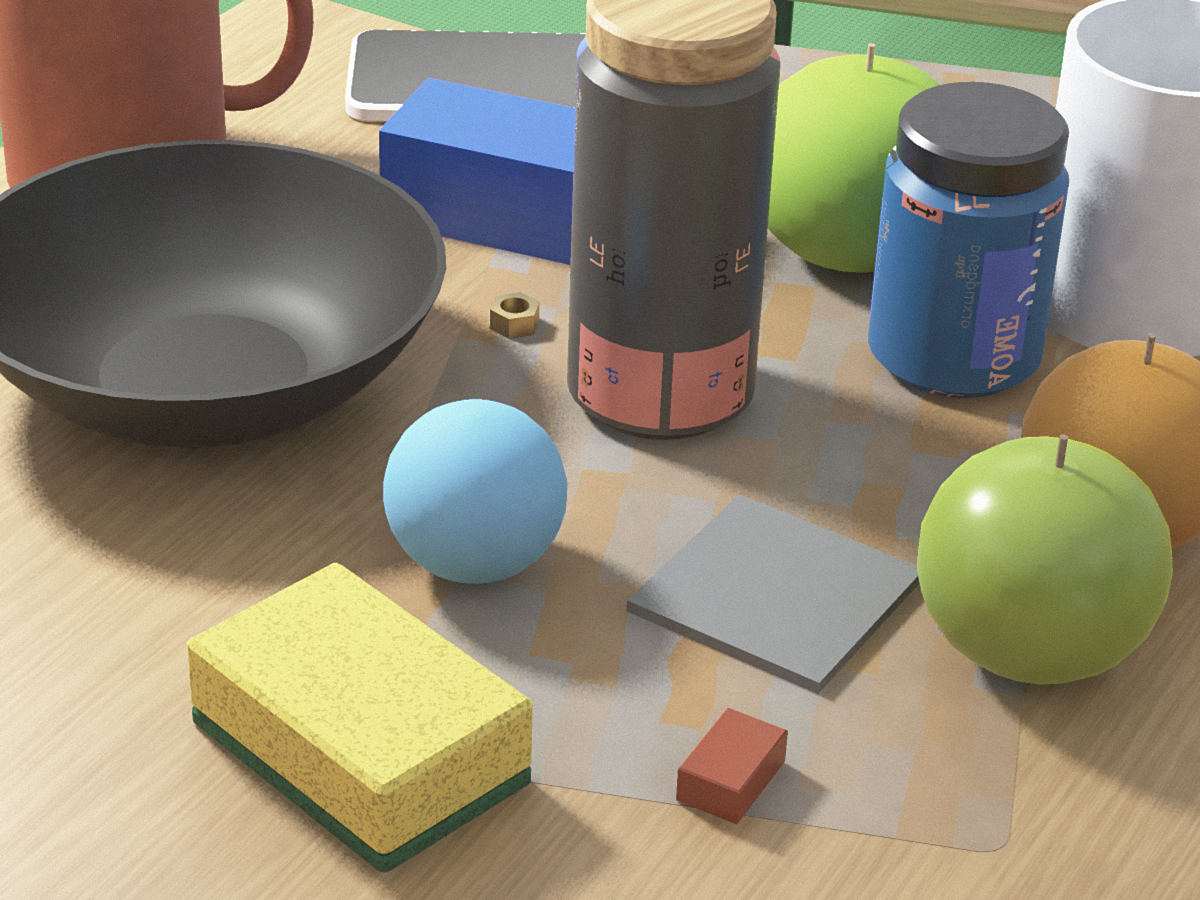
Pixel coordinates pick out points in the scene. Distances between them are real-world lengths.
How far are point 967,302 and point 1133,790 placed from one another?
19.9 cm

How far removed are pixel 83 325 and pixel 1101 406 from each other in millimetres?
353

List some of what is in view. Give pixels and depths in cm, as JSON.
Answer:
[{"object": "block", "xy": [731, 765], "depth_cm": 74.8}, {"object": "jar", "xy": [670, 211], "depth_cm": 84.1}]

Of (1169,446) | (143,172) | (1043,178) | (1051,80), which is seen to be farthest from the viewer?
(1051,80)

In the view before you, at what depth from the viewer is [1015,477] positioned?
77.2 centimetres

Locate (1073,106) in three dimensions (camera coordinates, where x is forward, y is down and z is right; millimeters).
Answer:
(920, -118, 163)

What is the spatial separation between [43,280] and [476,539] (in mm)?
221

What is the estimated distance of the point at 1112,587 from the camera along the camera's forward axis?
2.496 feet

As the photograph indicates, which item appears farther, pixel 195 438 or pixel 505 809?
pixel 195 438

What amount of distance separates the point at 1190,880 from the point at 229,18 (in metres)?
0.603

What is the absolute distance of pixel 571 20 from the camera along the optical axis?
3.238 meters

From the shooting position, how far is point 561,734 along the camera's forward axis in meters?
0.776

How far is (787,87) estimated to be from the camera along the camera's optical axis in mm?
967

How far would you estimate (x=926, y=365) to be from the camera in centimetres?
91.5

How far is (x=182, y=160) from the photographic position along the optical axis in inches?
37.71

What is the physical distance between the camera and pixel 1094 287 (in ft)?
3.088

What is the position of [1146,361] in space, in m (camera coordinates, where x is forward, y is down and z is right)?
(0.828, -0.027, 0.169)

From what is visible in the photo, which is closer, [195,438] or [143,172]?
[195,438]
